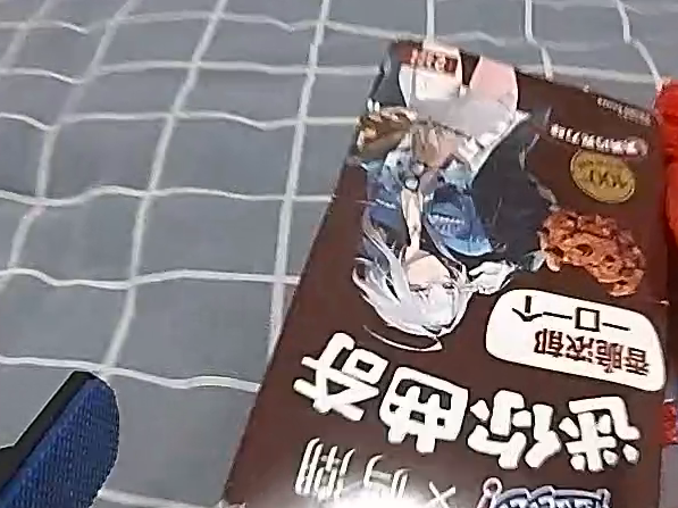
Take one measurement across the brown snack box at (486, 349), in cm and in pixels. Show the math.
True size: about 8.8 cm
Endpoints: (296, 288), (660, 406)
Size in the image = sqrt((660 - 296)^2 + (406 - 288)^2) = 383 px
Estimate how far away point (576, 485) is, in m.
0.13
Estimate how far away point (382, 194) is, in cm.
17.6
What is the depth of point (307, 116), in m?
0.26
